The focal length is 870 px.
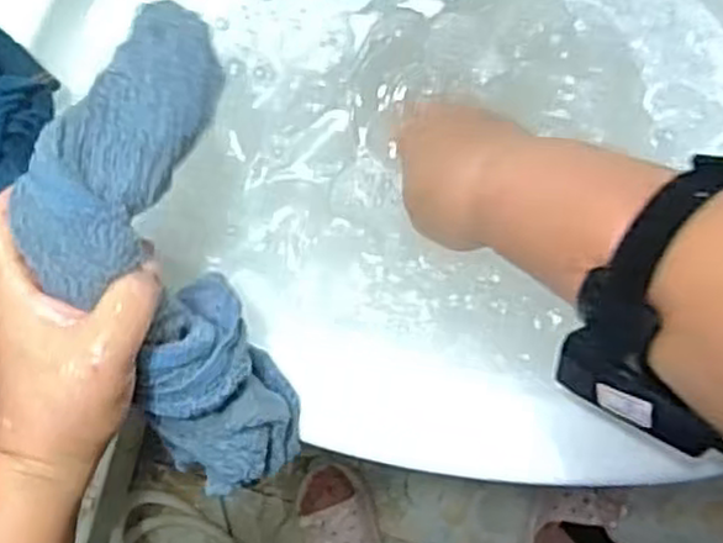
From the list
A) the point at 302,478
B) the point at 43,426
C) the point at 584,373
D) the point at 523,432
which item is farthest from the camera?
the point at 302,478

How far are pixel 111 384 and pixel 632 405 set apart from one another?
212mm

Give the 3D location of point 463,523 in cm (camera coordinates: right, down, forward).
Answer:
(13.5, 34.2, 118.4)

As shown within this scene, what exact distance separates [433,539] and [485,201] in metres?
0.878

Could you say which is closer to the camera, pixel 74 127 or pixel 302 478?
pixel 74 127

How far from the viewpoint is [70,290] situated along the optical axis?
33.0 cm

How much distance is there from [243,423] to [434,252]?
0.150m

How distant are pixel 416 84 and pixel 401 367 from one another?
0.153 m

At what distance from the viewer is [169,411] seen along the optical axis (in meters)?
0.373

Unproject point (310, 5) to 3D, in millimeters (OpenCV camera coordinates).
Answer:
(-30, -144, 487)

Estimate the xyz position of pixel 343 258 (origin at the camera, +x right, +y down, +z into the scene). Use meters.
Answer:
(-0.011, -0.006, 0.478)

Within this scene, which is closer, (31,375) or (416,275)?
(31,375)

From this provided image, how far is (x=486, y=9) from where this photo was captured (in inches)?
19.10

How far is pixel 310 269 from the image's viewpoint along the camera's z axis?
1.575 feet

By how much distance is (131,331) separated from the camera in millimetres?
337

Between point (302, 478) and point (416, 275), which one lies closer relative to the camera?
point (416, 275)

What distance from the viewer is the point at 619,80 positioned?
475mm

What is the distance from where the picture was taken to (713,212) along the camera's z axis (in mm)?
319

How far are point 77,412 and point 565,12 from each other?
32.2 cm

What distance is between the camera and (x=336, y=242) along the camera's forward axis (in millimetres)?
479

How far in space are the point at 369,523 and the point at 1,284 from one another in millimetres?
897

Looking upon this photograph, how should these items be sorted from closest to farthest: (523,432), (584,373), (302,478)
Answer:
(584,373)
(523,432)
(302,478)

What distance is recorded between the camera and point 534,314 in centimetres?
46.8
